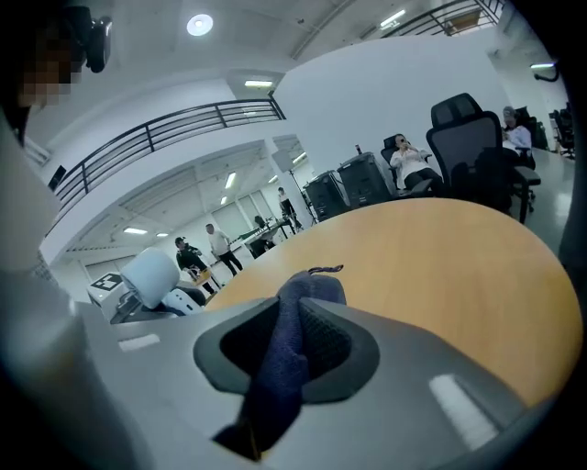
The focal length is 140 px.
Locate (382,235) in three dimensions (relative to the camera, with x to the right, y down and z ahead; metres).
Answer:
(0.261, 0.006, 0.368)

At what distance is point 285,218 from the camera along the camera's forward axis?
2721mm

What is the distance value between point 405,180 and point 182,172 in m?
3.557

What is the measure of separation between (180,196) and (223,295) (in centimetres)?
358.1

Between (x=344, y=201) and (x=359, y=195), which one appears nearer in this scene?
(x=359, y=195)

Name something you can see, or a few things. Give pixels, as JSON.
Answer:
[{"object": "dark blue cloth", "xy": [308, 293]}]

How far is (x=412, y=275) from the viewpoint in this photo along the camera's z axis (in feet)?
0.655

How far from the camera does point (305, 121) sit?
2357mm

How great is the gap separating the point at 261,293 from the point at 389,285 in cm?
35.4

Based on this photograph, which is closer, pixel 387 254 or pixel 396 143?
pixel 387 254

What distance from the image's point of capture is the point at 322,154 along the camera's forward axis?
254.3 cm

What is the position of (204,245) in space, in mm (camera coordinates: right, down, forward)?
(-3401, 465, 4753)

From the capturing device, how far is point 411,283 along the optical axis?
0.189 metres

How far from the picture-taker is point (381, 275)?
0.247 meters

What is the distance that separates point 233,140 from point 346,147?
6.476ft

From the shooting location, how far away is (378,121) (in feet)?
5.060

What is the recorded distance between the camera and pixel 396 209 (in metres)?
0.447

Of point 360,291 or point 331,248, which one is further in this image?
point 331,248
